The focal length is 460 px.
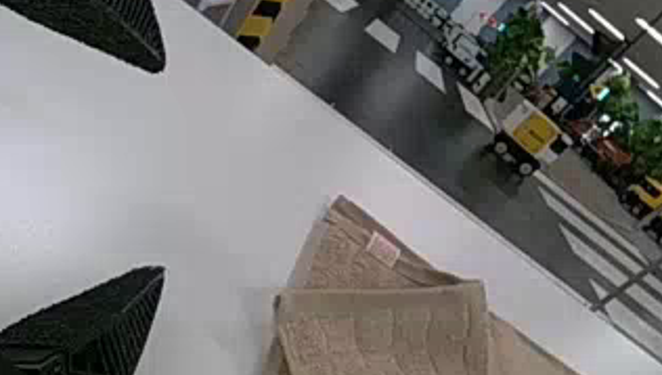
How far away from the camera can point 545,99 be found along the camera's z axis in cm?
790.5

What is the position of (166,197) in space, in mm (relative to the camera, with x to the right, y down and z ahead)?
(-105, 7, 291)

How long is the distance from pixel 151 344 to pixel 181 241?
69 millimetres

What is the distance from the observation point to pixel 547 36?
790.9 cm

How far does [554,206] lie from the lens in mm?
5215

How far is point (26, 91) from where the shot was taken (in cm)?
28.6

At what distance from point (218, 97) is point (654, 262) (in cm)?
349.2

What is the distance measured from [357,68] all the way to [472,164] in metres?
1.485

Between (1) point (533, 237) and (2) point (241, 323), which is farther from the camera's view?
(1) point (533, 237)

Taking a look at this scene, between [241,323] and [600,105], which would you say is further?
[600,105]

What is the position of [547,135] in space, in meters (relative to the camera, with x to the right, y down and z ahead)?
(2.469, -0.597, 5.091)

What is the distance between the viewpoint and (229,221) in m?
0.310

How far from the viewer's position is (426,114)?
4.808m

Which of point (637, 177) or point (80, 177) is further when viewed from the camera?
point (637, 177)

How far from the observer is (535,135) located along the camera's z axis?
202.11 inches

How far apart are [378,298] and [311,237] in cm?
7.8

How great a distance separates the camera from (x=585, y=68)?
20.457 feet
